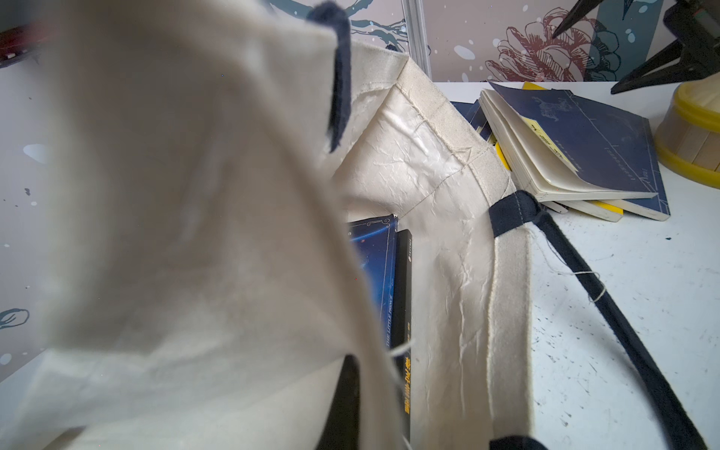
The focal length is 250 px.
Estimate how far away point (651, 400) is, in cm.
17.8
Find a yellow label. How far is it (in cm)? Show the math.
Location: (531, 122)
Edge pixels: (528, 118), (573, 170)
Span in pixels = sqrt((573 - 528)^2 + (170 - 118)^2) = 69 px
Real span: about 8.1 cm
Distance from the camera = focal length * real span / span in pixels = 250 * 8.1 / 69 = 29.3 cm
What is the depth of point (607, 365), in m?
0.20
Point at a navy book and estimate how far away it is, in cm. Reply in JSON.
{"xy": [573, 122], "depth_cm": 32.8}
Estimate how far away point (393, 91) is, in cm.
16.4
